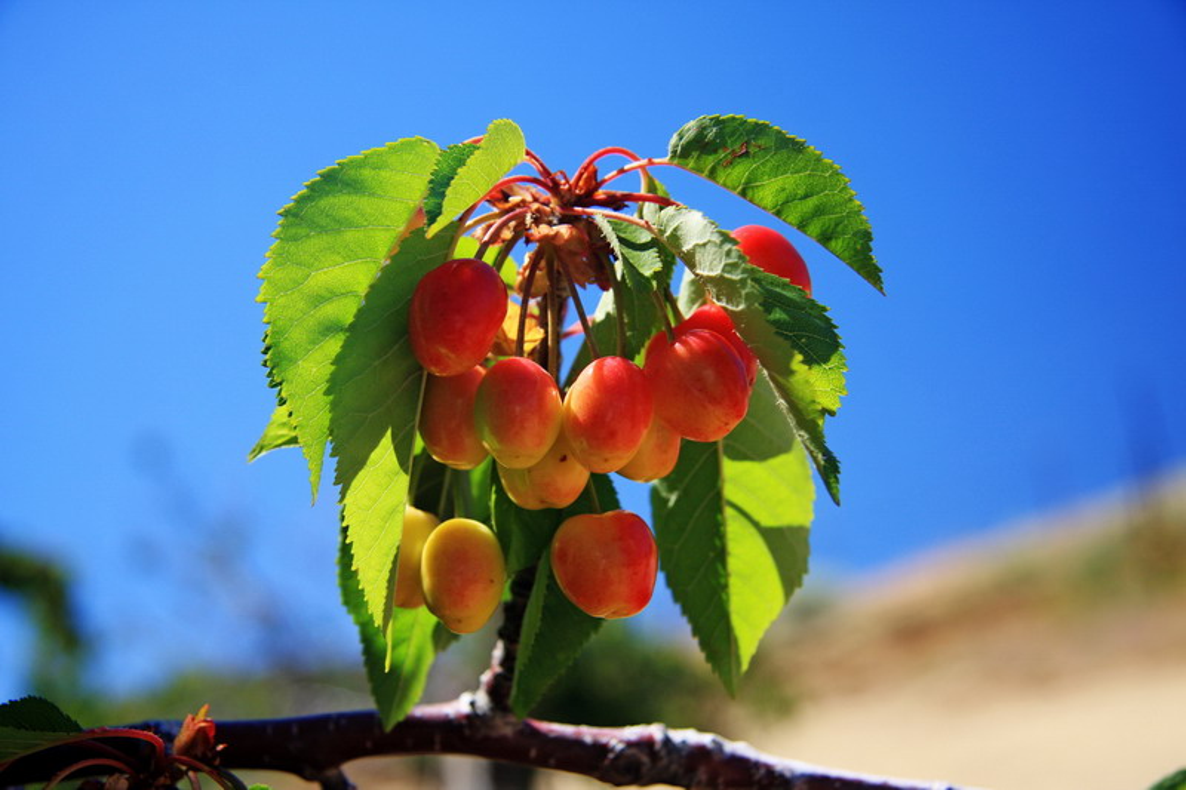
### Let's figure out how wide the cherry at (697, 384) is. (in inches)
0.8

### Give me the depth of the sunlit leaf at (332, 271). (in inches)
11.3

